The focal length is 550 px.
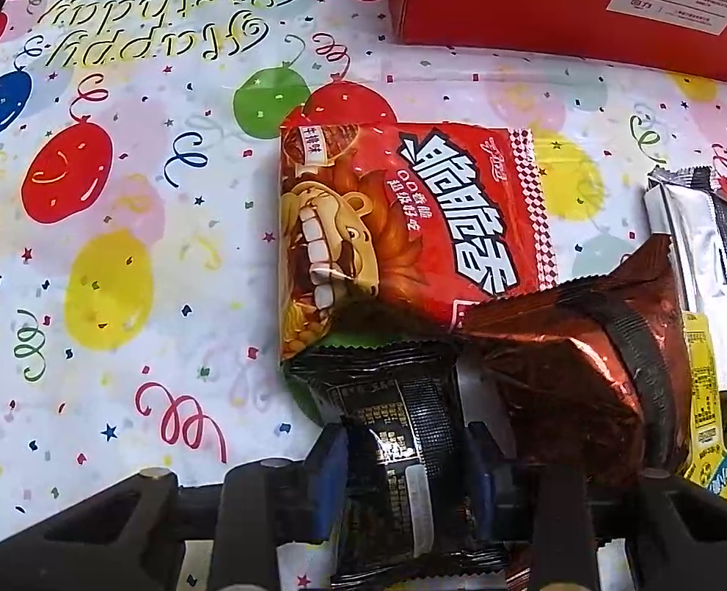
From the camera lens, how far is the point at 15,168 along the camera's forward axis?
21.2 centimetres

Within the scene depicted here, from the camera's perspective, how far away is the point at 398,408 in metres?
0.15

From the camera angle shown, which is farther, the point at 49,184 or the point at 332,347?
the point at 49,184

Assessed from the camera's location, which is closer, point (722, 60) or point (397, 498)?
point (397, 498)

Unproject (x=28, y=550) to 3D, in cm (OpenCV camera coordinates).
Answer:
(-5.0, 3.6, 6.3)

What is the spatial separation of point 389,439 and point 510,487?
48 mm

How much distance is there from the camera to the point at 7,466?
0.540ft

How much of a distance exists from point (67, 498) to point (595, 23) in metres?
0.31

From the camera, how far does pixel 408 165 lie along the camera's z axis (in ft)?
0.62

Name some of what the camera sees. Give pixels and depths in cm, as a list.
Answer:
- balloon tablecloth (81, 184): 21.0 cm
- black snack packet (397, 441): 14.6 cm

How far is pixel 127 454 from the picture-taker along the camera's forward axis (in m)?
0.17

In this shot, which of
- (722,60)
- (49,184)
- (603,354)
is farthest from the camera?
(722,60)

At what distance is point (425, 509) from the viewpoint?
0.466 feet

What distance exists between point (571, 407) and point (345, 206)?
92 millimetres

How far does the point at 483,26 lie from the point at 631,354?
0.19 meters

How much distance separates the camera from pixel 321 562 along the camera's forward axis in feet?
0.52

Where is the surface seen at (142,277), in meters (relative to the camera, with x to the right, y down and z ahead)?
(-0.084, -0.007, 0.196)

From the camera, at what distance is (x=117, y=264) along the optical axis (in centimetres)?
19.8
